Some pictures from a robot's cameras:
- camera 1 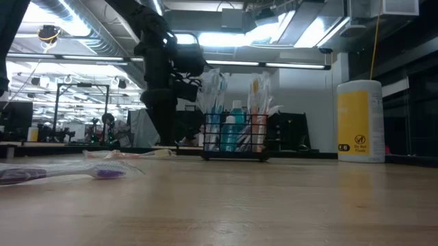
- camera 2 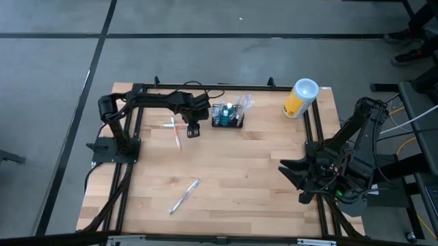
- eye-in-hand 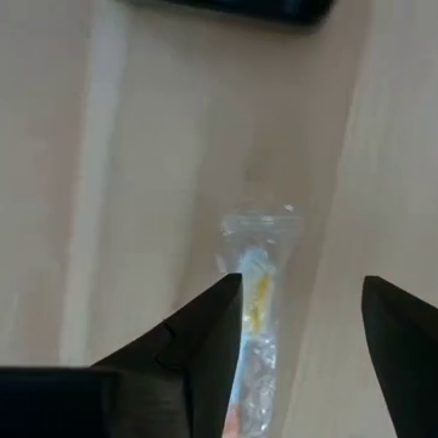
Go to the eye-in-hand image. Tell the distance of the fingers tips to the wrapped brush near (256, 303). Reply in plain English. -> Straight-line range from the fingertips to the wrapped brush near (256, 303): 1.8 inches.
